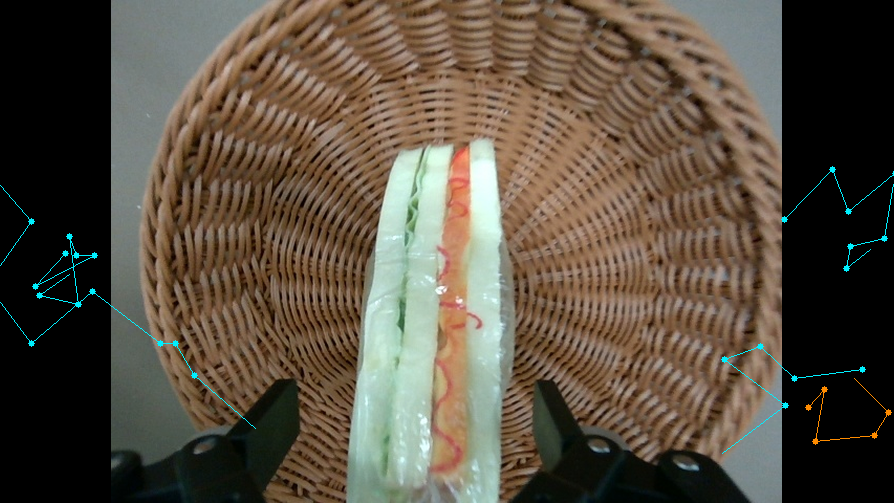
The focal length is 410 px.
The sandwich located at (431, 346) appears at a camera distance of 5.4 inches.
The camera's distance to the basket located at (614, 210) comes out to 8.2 inches.
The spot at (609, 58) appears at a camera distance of 6.7 inches.
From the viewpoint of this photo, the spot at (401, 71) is 7.9 inches away.
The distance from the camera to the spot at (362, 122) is 8.3 inches.
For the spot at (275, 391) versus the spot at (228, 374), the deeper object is the spot at (228, 374).
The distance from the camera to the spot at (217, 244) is 8.2 inches.
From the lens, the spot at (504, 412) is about 9.4 inches away.
